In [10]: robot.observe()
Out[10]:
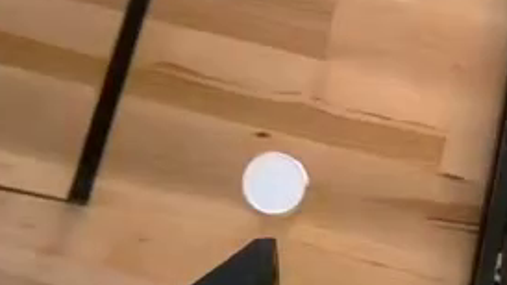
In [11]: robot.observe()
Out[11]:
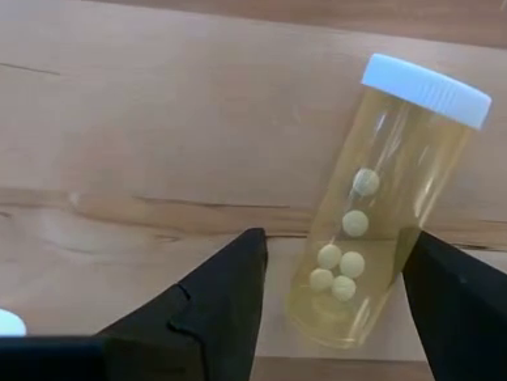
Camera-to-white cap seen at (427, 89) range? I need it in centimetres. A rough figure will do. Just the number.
10
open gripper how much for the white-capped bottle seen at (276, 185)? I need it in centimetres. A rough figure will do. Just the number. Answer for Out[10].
3
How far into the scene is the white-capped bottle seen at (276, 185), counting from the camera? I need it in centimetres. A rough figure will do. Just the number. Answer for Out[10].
32
